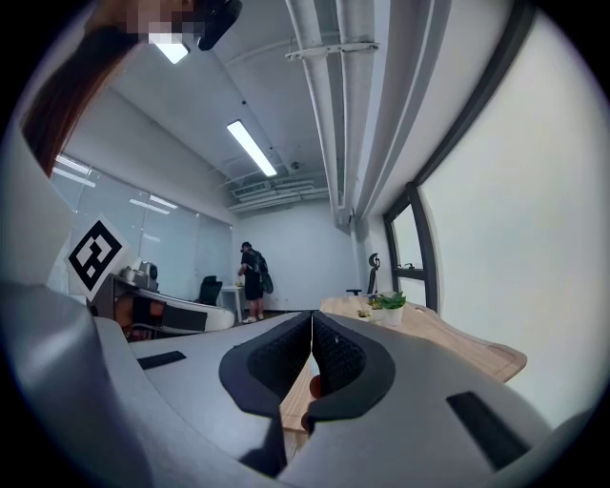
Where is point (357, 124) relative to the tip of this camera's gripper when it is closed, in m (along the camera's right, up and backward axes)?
(0.322, 0.873, -0.695)

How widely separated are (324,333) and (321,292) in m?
3.211

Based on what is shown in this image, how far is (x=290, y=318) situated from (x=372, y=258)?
1836 mm

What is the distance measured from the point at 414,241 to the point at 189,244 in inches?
146.88

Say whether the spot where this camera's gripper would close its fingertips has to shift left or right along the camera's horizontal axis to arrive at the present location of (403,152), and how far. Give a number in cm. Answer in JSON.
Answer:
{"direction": "right", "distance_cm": 64.3}

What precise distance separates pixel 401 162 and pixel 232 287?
11.710 feet

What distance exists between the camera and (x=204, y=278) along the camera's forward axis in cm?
242.1

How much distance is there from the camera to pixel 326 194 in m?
3.206

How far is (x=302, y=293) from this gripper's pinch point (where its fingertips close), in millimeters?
3306

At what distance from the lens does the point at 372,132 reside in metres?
0.917

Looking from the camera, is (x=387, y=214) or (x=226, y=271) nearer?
(x=387, y=214)

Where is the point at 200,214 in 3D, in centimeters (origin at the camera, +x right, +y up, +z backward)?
(-245.4, 62.3, -267.7)

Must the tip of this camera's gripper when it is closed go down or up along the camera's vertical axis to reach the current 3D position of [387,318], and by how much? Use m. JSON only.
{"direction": "down", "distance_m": 0.345}

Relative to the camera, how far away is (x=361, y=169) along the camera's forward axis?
138.8 centimetres

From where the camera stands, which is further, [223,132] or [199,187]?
[199,187]

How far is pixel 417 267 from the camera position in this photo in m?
1.391

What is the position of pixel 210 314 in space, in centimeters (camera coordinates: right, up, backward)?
(-9.7, -6.7, -11.1)

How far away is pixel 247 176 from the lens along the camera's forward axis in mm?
3194

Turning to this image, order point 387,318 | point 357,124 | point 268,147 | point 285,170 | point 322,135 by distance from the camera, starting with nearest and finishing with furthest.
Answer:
point 387,318, point 357,124, point 322,135, point 268,147, point 285,170

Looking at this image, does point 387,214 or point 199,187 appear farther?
point 199,187

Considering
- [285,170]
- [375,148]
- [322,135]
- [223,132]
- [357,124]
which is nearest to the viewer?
[357,124]

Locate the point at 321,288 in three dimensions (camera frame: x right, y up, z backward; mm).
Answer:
(213, -1012, -3137)

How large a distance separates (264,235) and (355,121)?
3.306m

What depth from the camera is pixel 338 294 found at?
302.8 cm

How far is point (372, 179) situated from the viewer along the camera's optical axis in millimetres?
1553

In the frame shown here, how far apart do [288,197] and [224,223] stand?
72.63 inches

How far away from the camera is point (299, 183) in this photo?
311.0 cm
